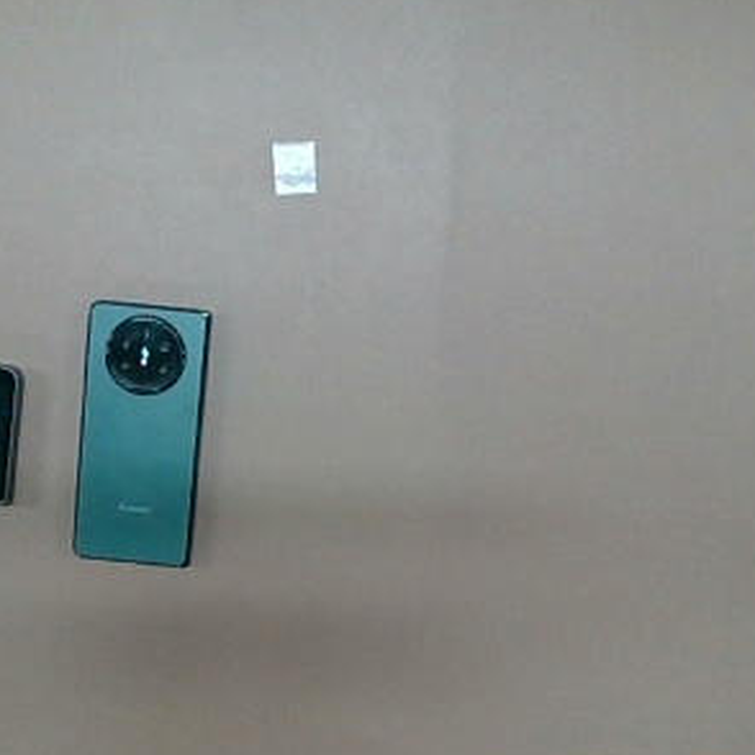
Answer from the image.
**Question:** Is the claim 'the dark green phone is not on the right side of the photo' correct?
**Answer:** yes

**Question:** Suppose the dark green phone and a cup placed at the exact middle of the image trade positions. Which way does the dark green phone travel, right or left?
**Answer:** right

